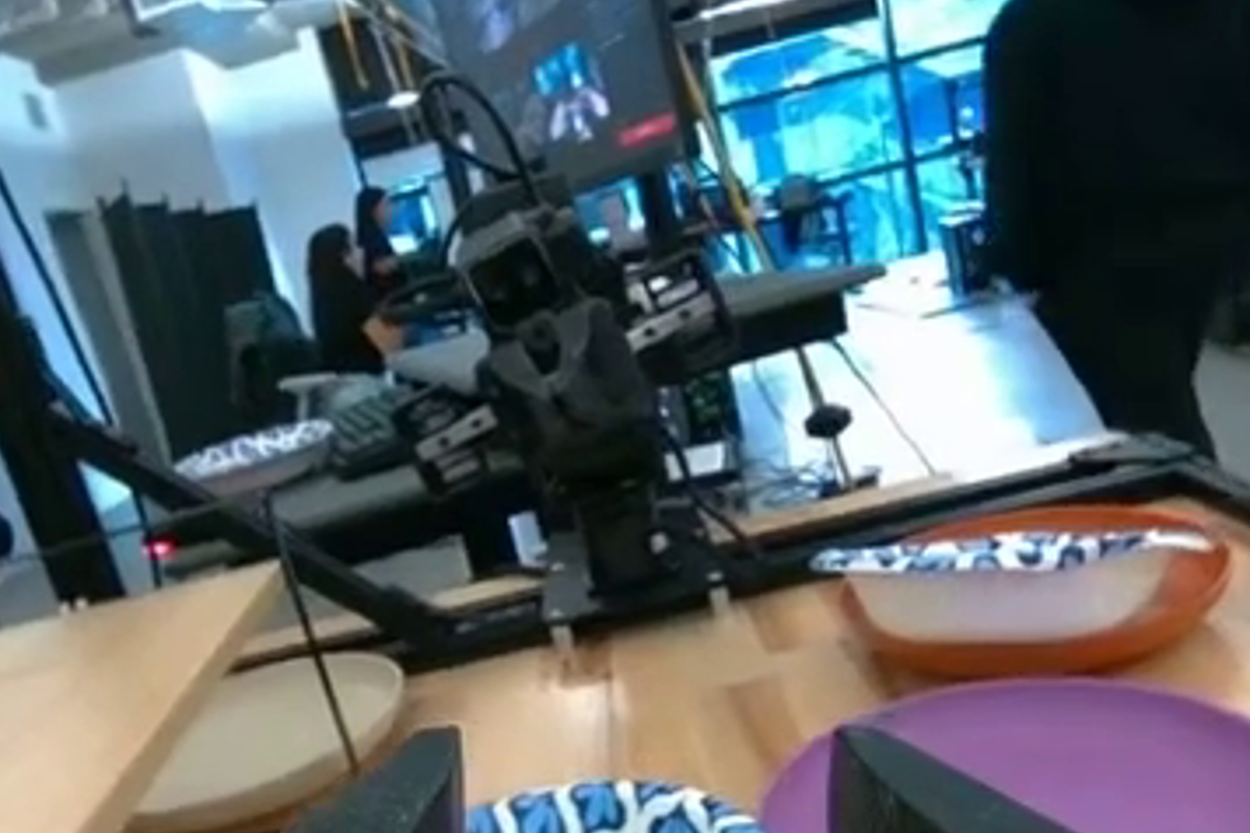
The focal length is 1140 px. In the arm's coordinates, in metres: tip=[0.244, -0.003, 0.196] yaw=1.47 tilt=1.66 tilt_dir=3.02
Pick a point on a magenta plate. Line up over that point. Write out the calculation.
Magenta plate: pixel (1125, 757)
Going straight down, the gripper lands: below the image
Error right in the image ≈ 0.179 m
Error up in the image ≈ 0.322 m
Image right, in the arm's axes = (cos(yaw), sin(yaw)) = (cos(1.47), sin(1.47)) = (0.101, 0.995)
Image up, in the arm's axes = (-sin(yaw), cos(yaw)) = (-0.995, 0.101)
Move = error right · image right + error up · image up = 0.179 · (0.101, 0.995) + 0.322 · (-0.995, 0.101) = (-0.302, 0.211) m
New position = tip + move = (0.244, -0.003) + (-0.302, 0.211) = (-0.058, 0.208) m
Length of the move = √((-0.302)² + 0.211²) = 0.368 m
Lined up to begin with (within 0.02 m)? 0.368 ≥ 0.02, so no
